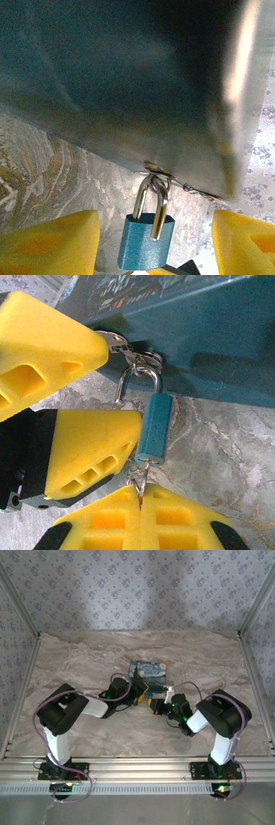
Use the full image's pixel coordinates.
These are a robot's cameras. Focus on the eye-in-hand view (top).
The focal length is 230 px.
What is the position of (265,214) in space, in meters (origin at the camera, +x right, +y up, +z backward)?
(0.327, -0.197, -0.551)

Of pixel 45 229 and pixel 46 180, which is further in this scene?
pixel 46 180

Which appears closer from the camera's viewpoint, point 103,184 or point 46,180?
point 46,180

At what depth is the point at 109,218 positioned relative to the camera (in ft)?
0.514

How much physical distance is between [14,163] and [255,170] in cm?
62.4

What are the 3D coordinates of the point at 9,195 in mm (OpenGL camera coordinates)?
(-48, -22, -86)

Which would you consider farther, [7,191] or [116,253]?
[116,253]

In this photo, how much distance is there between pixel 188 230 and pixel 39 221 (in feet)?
1.197

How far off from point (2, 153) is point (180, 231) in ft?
1.063

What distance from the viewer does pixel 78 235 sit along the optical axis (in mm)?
72

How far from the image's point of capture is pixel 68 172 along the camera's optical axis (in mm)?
111

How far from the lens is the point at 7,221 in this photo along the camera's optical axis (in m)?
0.087

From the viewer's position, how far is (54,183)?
0.105 meters

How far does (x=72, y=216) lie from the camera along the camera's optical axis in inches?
3.31

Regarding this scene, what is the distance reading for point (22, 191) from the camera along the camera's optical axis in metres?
0.090

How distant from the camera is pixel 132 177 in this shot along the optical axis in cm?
17.3

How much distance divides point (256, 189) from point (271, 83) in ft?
0.996
